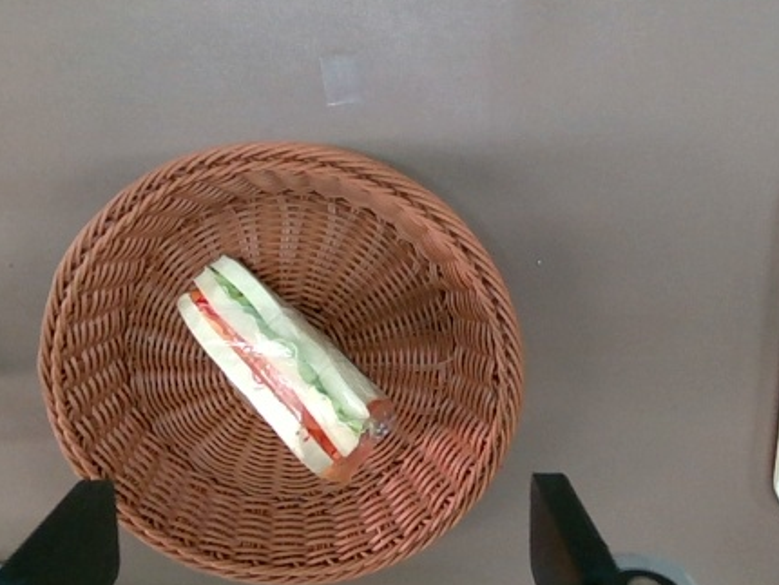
What would you say the width of the reddish-brown wicker basket is?
Answer:
29.5 centimeters
What depth does the camera see the reddish-brown wicker basket at?
Answer:
45.5 centimeters
